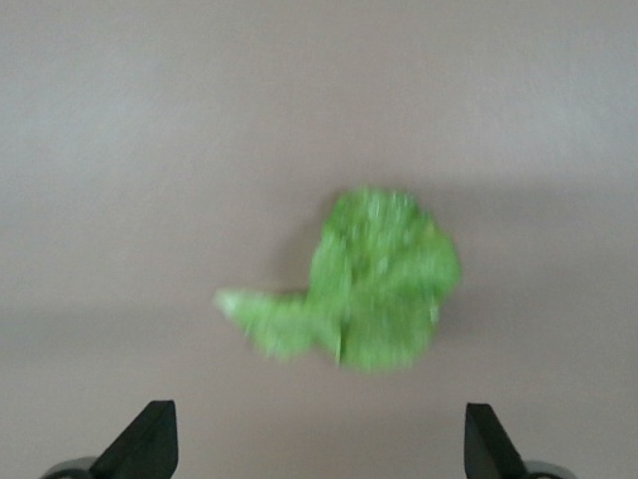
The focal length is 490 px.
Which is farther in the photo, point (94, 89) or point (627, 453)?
point (627, 453)

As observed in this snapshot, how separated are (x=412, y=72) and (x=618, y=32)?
15.6 centimetres

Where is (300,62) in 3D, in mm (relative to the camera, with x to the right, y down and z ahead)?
(-12, -117, 326)

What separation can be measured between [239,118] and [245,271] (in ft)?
0.340

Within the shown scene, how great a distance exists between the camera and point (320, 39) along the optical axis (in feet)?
1.064

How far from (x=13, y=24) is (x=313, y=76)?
0.184 metres

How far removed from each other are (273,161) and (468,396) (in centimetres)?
23.3

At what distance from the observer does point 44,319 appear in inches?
13.35

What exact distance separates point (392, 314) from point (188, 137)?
0.599 feet

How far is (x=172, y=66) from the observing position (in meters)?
0.320

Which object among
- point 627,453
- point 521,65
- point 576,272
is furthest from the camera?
point 627,453

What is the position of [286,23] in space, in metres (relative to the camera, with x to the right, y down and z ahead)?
(-0.021, -0.140, 0.321)

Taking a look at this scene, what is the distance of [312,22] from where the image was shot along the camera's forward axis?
32.2 cm

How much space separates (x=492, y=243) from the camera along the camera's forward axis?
0.357 meters

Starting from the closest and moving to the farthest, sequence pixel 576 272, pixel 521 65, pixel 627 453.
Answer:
pixel 521 65
pixel 576 272
pixel 627 453

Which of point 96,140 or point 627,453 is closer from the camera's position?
point 96,140

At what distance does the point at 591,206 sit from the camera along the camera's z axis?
1.177ft

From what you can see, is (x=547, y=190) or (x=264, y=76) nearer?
(x=264, y=76)

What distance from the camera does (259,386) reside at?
36.0 centimetres

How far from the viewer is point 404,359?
1.151ft

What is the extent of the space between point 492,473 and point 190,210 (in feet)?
0.872

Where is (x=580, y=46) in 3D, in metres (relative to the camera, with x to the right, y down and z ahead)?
(0.188, -0.139, 0.339)

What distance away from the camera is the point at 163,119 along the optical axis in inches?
12.77
